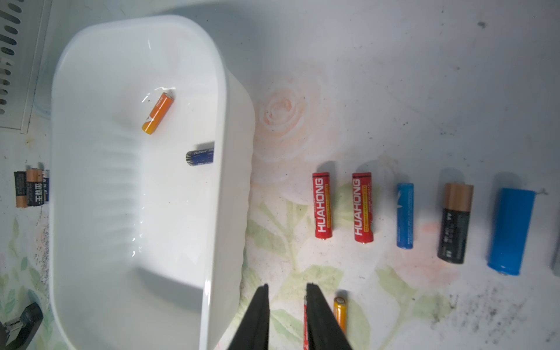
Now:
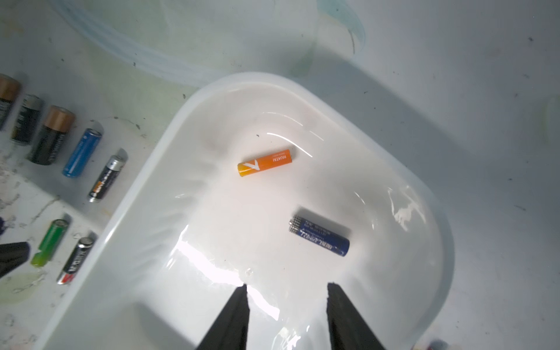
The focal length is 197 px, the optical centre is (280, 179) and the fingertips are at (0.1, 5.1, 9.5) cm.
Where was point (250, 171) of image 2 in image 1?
[151, 125]
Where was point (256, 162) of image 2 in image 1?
[151, 116]
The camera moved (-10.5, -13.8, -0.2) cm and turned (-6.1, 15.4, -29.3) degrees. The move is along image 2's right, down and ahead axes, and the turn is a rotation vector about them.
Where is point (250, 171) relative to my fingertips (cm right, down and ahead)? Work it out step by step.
In image 1: (151, 125)
Lens distortion: small
Corrected for the turn = (151, 125) rotated by (6.1, -15.4, 29.3) degrees = (116, -4)
Disparity in y = -4 - 171 = -175 px
Pixels from centre = -4 - 179 = -183 px
Depth = (focal length * move down - pixels from centre * move ahead) / disparity = (197 * (-13.8) - (-183) * (-0.2)) / (-175) = (-2718.6 - 36.6) / (-175) = -2755.2 / (-175) = 15.7 cm
Right of the camera = (x - centre x) * depth / focal length = (250 - 280) * 15.7 / 197 = -2.4 cm
Down from the camera = (y - centre y) * depth / focal length = (171 - 179) * 15.7 / 197 = -0.6 cm
From the fingertips = (right, down, depth) - fingertips = (-2.4, -0.6, 15.7) - (0.1, 5.1, 9.5) = (-2.5, -5.7, 6.2) cm
Is that point where the fingertips would close? no
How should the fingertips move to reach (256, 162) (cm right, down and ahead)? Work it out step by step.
In image 1: (151, 116)
Lens distortion: small
Corrected for the turn = (151, 116) rotated by (6.1, -15.4, 29.3) degrees = (121, -14)
Disparity in y = -14 - 162 = -176 px
Pixels from centre = -14 - 179 = -193 px
Depth = (focal length * move down - pixels from centre * move ahead) / disparity = (197 * (-13.8) - (-193) * (-0.2)) / (-176) = (-2718.6 - 38.6) / (-176) = -2757.2 / (-176) = 15.7 cm
Right of the camera: about -1.9 cm
Down from the camera: about -1.2 cm
From the fingertips = (right, down, depth) - fingertips = (-1.9, -1.2, 15.7) - (0.1, 5.1, 9.5) = (-2.0, -6.3, 6.2) cm
Is that point where the fingertips would close? no
